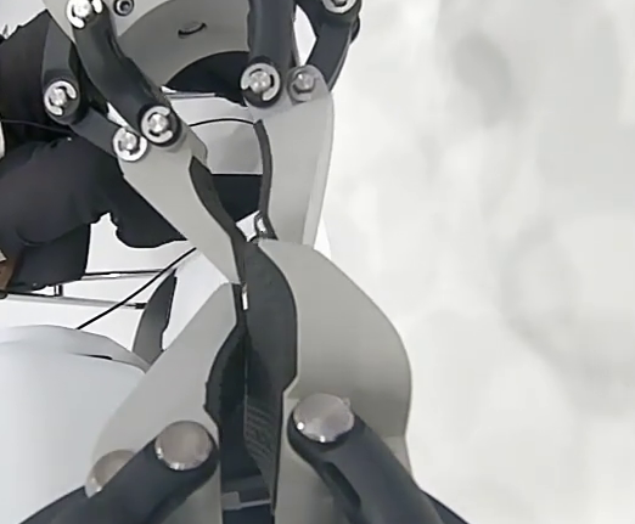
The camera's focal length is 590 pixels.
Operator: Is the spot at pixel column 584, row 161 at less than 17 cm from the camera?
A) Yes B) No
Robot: B
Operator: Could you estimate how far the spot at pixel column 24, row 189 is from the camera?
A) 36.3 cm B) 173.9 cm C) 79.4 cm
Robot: C
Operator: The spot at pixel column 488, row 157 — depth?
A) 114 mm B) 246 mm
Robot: B
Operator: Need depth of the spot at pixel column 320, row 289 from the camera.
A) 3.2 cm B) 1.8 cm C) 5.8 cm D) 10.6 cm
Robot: D
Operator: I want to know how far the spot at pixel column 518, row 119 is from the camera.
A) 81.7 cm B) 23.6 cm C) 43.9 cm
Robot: B
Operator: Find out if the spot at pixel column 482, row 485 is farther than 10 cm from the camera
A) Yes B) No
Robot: A
